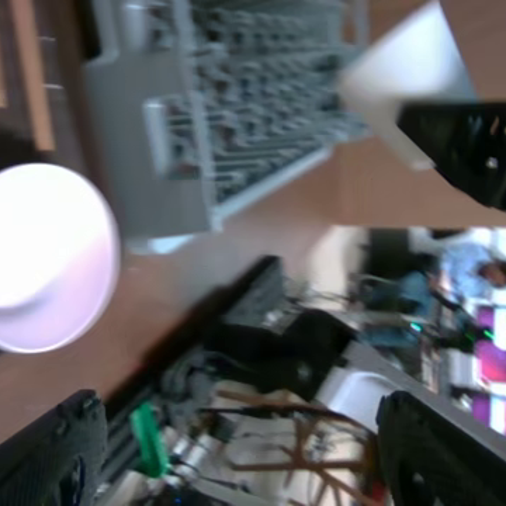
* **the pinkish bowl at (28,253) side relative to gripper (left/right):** Left.
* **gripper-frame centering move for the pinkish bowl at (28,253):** 15 centimeters to the left / 7 centimeters down.
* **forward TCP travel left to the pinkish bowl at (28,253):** 22 centimeters.
